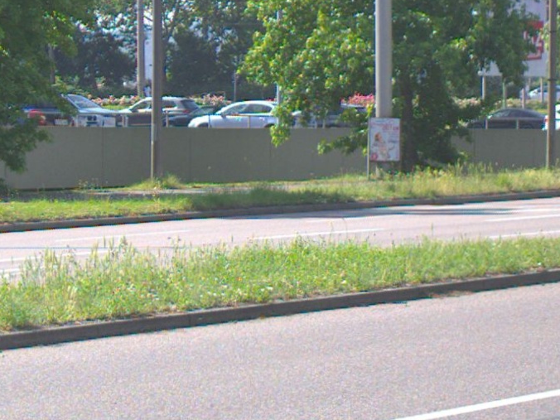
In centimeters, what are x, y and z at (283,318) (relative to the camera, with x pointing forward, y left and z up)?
(1880, -2, -71)

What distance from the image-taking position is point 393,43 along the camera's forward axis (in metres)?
58.2

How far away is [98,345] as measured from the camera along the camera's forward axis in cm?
1702

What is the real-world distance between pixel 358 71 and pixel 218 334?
4068 cm

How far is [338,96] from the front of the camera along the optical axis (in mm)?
59903

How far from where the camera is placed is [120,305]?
59.3ft

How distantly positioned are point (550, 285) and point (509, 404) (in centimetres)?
784

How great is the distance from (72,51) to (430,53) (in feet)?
41.6

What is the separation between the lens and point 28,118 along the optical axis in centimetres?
4712

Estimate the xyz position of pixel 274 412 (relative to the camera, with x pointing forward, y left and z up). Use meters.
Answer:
(13.97, 0.03, -0.98)

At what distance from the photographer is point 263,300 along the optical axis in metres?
18.9

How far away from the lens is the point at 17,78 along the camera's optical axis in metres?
46.4

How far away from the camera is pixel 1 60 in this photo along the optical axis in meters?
45.1

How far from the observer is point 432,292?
20589 millimetres

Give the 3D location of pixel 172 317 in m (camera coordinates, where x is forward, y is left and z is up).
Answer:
(17.88, 0.67, -0.67)

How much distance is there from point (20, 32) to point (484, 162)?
18.7 metres

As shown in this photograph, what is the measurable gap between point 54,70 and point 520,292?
2841 centimetres
